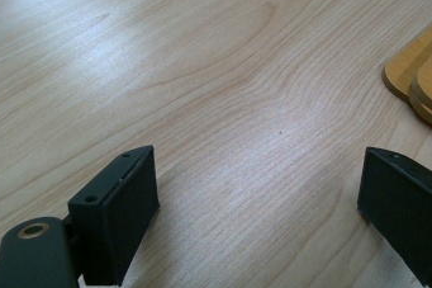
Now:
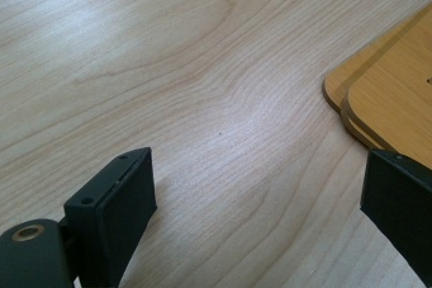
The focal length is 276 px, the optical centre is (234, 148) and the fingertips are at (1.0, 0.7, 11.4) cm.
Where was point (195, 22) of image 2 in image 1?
[239, 27]
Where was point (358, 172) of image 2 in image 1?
out of view
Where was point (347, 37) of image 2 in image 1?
[400, 25]
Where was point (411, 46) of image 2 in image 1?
out of view
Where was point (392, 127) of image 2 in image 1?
out of view
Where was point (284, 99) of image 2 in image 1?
[343, 92]
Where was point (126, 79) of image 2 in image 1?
[177, 86]
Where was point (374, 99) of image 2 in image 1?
out of view
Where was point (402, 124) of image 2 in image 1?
out of view
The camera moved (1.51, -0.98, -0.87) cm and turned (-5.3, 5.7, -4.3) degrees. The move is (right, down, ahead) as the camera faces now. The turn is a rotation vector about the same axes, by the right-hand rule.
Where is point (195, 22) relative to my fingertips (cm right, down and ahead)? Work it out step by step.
In image 1: (239, 27)
Lens distortion: small
With the camera's turn undone = (239, 27) rotated by (5.3, -5.7, 4.3) degrees = (222, -5)
Disparity in x = 222 − 195 = 27 px
Pixels from centre = 222 − 234 = -12 px
Depth = (focal length × move right − pixels from centre × move ahead) / disparity = (276 × 1.51 − (-12) × (-0.87)) / 27 = (416.76 − 10.44) / 27 = 406.32 / 27 = 15.0 cm
Right of the camera = (x − centre x) × depth / focal length = (195 − 234) × 15.0 / 276 = -2.1 cm
Down from the camera = (y − centre y) × depth / focal length = (22 − 148) × 15.0 / 276 = -6.8 cm
From the fingertips = (right, down, depth) − fingertips = (-2.1, -6.8, 15.0) − (1.0, 0.7, 11.4) = (-3.1, -7.5, 3.6) cm
Is that point where the fingertips would close? no
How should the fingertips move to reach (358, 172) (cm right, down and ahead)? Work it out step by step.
In image 1: out of view, so can't triangulate
Depth ≈ 12.7 cm
Right of the camera = (x − centre x) × depth / focal length = (358 − 234) × 12.7 / 276 = 5.7 cm
Down from the camera = (y − centre y) × depth / focal length = (172 − 148) × 12.7 / 276 = 1.1 cm
From the fingertips = (right, down, depth) − fingertips = (5.7, 1.1, 12.7) − (1.0, 0.7, 11.4) = (4.7, 0.4, 1.3) cm
Is that point where the fingertips would close? maybe
